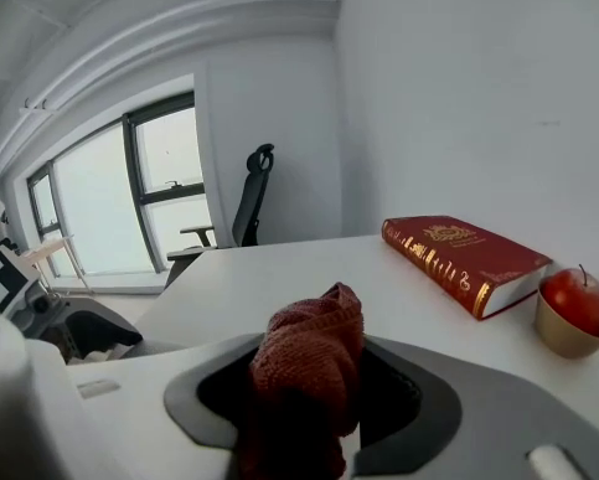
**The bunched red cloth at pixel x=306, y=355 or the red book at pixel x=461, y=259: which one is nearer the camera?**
bunched red cloth

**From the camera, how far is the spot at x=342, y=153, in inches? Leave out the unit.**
49.0

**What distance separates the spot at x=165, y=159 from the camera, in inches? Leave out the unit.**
61.0

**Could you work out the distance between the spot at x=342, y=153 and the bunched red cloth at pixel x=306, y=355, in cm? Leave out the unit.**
138.7

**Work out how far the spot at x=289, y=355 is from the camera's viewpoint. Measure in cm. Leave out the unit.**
6.4

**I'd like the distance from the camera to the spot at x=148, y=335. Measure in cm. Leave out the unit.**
18.9

